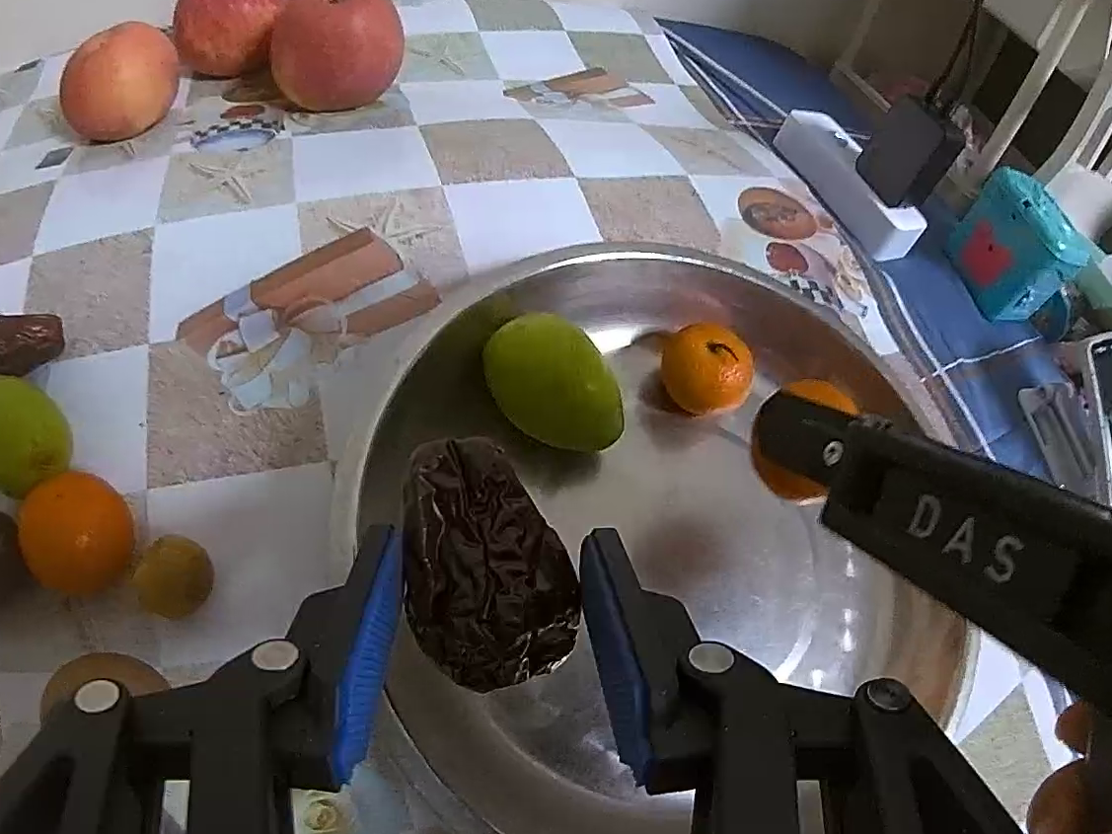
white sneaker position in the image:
White sneaker not found
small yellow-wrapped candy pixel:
No small yellow-wrapped candy in this image
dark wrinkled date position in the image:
(486, 576)
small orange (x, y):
(705, 367)
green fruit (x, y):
(552, 381)
